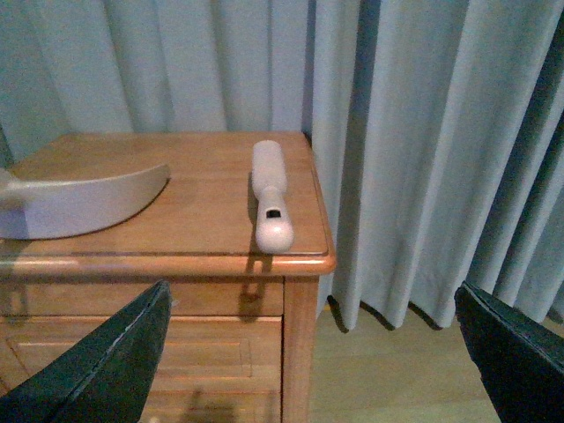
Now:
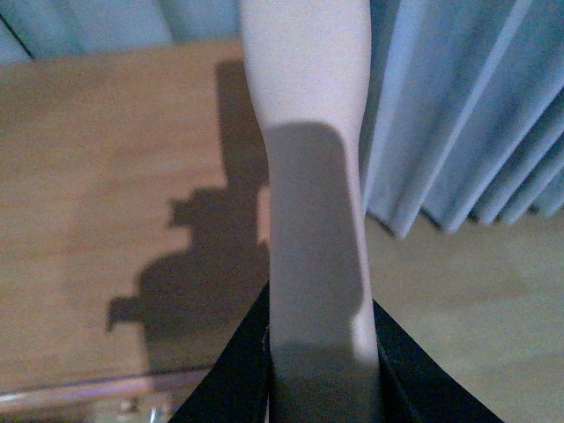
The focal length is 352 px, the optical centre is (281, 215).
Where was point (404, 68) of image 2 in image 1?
[381, 140]
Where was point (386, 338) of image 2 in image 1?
on the gripper
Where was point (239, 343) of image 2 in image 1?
on the gripper
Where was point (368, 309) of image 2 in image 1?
on the gripper
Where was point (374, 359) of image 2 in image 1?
on the gripper
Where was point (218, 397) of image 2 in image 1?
on the gripper
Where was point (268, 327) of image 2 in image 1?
on the gripper
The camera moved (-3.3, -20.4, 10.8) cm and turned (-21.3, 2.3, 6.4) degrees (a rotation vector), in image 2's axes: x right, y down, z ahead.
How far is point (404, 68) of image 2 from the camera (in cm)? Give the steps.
In image 1: (381, 140)
Lens distortion: small
With the camera's turn undone = (381, 140) rotated by (21.3, -2.3, -6.4) degrees = (363, -27)
Disparity in y = -27 − 68 = -95 px
Pixels from centre = -27 − 215 = -242 px
Depth = (focal length × move down − pixels from centre × move ahead) ÷ disparity = (352 × (-20.4) − (-242) × 10.8) ÷ (-95) = (-7180.8 − (-2613.6)) ÷ (-95) = -4567.2 ÷ (-95) = 48.1 cm
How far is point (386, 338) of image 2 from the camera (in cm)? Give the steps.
In image 1: it moves with the camera, so can't triangulate
Depth ≈ 7.5 cm
